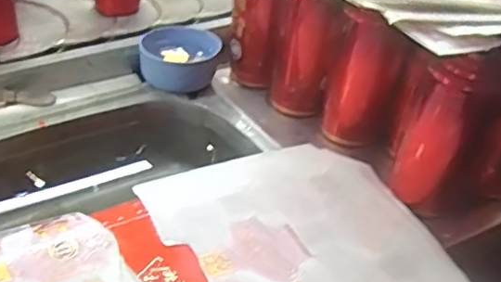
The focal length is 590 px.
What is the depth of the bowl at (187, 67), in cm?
88.1
